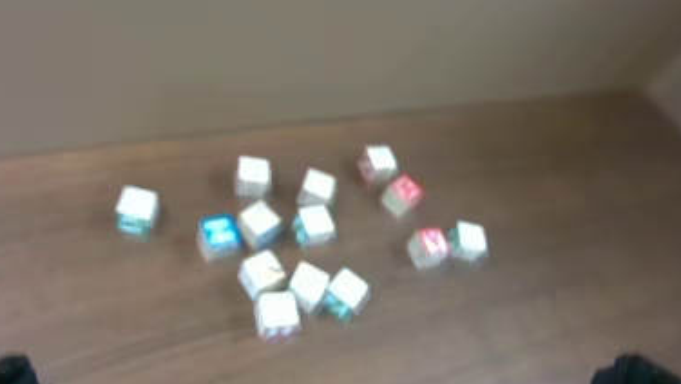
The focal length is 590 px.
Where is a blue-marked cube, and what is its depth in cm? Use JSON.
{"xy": [136, 207], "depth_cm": 54.4}
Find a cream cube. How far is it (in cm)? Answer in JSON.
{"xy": [261, 270], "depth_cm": 53.8}
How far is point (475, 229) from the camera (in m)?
0.64
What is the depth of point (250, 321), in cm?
53.4
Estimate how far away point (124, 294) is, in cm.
51.8
